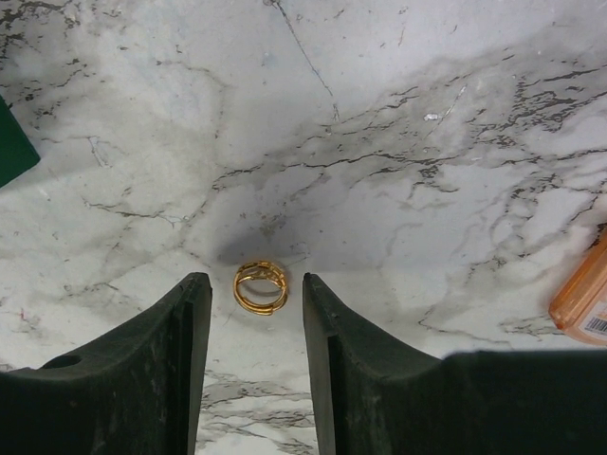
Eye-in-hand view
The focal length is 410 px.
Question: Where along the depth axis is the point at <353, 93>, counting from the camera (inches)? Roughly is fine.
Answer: 5 inches

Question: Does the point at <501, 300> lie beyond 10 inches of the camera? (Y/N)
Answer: N

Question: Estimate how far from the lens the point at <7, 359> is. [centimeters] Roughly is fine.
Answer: 20 centimeters

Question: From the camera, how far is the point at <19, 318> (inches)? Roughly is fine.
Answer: 7 inches

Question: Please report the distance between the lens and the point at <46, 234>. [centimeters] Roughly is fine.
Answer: 15 centimeters

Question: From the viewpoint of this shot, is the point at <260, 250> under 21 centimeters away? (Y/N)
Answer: Y

